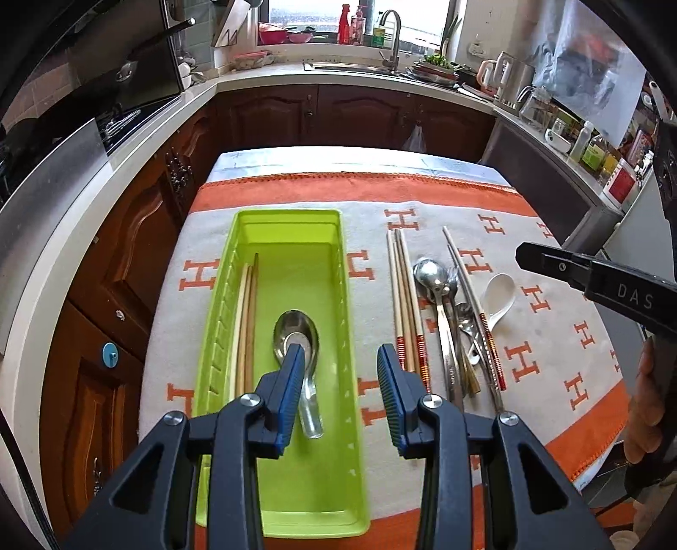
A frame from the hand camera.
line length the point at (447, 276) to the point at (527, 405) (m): 0.178
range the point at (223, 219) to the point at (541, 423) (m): 0.471
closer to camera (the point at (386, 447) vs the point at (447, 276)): point at (386, 447)
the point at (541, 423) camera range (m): 0.189
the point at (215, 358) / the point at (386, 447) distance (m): 0.159
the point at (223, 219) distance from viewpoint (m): 0.323
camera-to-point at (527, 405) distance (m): 0.203
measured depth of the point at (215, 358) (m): 0.190
